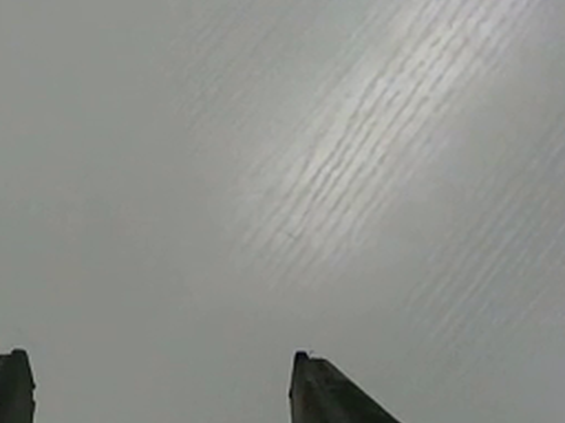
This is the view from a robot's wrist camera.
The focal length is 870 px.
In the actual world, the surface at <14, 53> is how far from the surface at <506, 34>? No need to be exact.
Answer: ~21 centimetres
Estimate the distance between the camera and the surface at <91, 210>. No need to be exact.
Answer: It's 36 centimetres away.
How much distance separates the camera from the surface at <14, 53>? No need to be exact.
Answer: I'd say 37 centimetres.
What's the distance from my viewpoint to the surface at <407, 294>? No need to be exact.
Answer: Maybe 36 centimetres.
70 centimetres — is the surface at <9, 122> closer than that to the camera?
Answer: yes
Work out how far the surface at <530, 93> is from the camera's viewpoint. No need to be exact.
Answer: The camera is 38 centimetres from the surface at <530, 93>.
